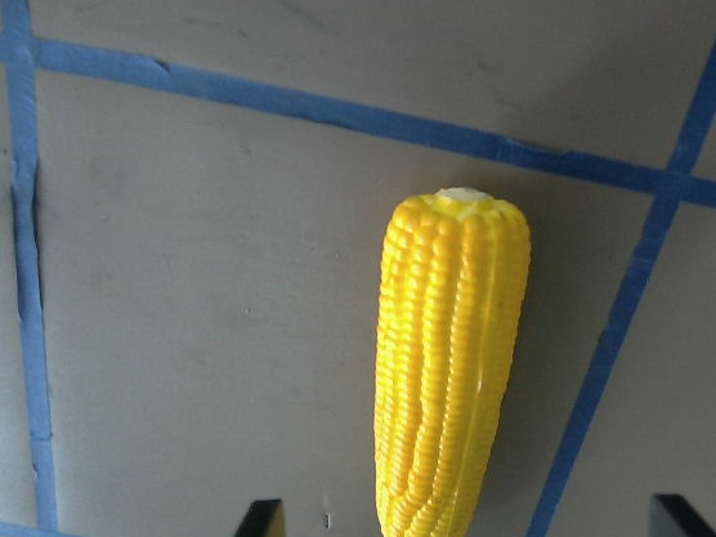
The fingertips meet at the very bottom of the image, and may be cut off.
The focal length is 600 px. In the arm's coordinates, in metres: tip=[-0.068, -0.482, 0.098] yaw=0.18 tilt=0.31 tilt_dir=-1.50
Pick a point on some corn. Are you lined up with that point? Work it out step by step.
Corn: at (456, 244)
Where the gripper would land: (455, 402)
Error right in the image ≈ -0.001 m
Error up in the image ≈ 0.057 m
Image right, in the arm's axes = (cos(yaw), sin(yaw)) = (cos(0.18), sin(0.18)) = (0.984, 0.179)
Image up, in the arm's axes = (-sin(yaw), cos(yaw)) = (-0.179, 0.984)
Move = error right × image right + error up × image up = -0.001 × (0.984, 0.179) + 0.057 × (-0.179, 0.984) = (-0.011, 0.056) m
Target = tip + move = (-0.068, -0.482) + (-0.011, 0.056) = (-0.079, -0.426) m
Length of the move = √((-0.011)² + 0.056²) = 0.057 m
Lined up (within 0.02 m)? 0.057 ≥ 0.02, so no
